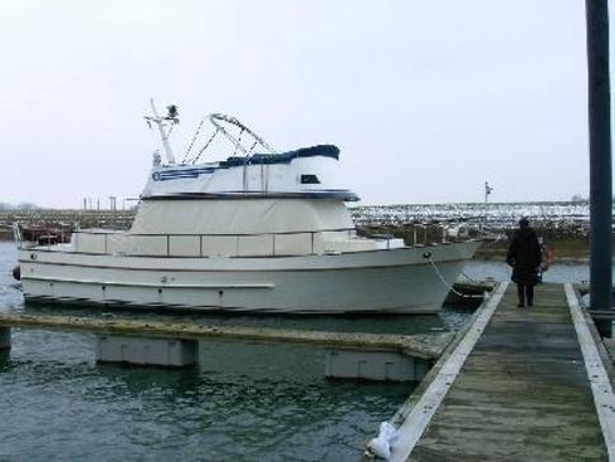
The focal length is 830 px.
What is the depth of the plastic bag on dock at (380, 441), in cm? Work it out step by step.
Opposite edges: (387, 420), (376, 458)
True size ≈ 31.8 cm
Apparent size = √((387 - 376)² + (458 - 420)²) = 40 px
Distance = focal length × true size / apparent size = 830 × 31.8 / 40 = 659.9 cm
